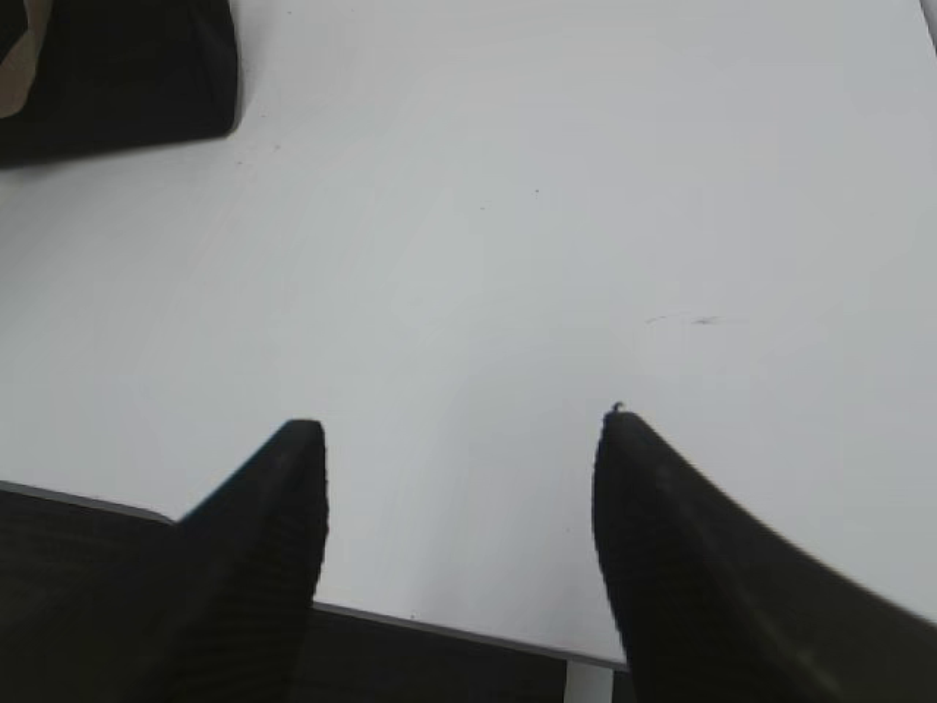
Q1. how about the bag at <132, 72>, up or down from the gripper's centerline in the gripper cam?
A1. Up.

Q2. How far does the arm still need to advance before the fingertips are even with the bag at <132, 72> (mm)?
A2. 339 millimeters.

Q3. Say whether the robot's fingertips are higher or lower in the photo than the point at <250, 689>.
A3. Higher.

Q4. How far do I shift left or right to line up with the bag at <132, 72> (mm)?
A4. 182 millimeters left.

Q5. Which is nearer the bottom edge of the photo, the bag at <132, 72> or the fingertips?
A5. The fingertips.

